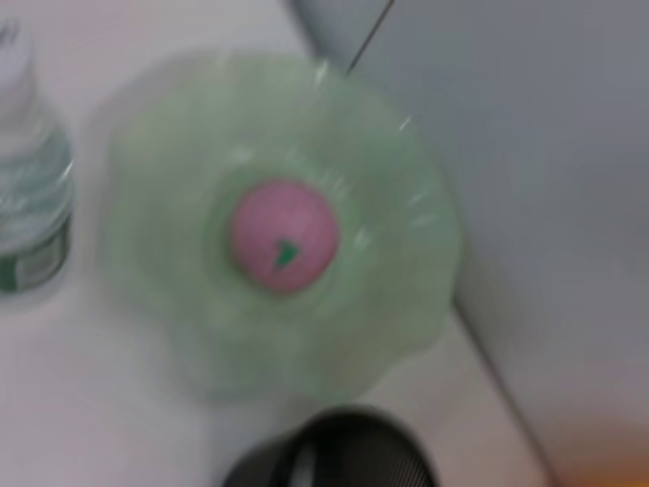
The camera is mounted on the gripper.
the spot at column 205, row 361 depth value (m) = 0.364
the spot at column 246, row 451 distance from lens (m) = 0.353
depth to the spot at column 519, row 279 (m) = 0.394
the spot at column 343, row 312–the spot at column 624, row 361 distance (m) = 0.167
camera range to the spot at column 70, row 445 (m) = 0.323
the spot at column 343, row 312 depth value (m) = 0.403
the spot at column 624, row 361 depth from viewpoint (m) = 0.348
